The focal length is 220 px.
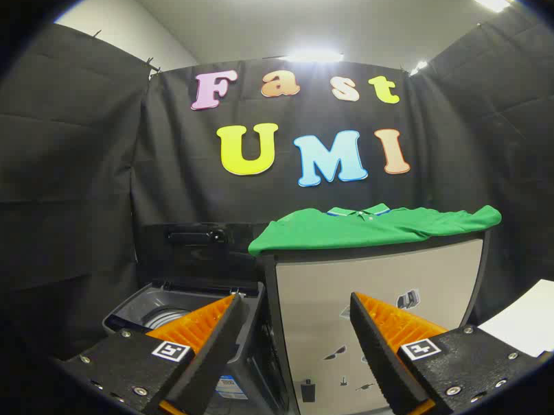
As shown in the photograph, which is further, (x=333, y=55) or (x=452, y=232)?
(x=333, y=55)

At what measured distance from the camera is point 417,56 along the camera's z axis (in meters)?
1.899

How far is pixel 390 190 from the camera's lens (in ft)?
3.430

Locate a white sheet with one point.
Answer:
(539, 325)

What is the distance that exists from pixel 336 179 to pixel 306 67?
898 mm

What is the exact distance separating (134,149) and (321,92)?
112.4 centimetres

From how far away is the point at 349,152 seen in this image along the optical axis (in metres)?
1.082

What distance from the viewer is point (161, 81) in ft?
3.579

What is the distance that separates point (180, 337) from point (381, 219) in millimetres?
401

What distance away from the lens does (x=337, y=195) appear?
3.505 feet

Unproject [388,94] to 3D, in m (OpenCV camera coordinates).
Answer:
(0.691, -0.838, 1.139)

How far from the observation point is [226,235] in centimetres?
56.6

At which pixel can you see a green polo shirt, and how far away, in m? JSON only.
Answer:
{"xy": [371, 228], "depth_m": 0.334}

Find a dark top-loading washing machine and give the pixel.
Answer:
(240, 386)

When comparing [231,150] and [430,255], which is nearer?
[430,255]

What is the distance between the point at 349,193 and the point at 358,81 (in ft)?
2.857

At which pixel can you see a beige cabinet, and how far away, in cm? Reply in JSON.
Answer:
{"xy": [405, 275], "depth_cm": 28.4}

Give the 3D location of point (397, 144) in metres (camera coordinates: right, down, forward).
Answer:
(0.659, -0.402, 1.067)

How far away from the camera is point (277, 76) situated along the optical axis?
3.838 ft

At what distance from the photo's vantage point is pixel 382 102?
1123mm

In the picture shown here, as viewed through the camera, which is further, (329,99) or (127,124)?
(329,99)
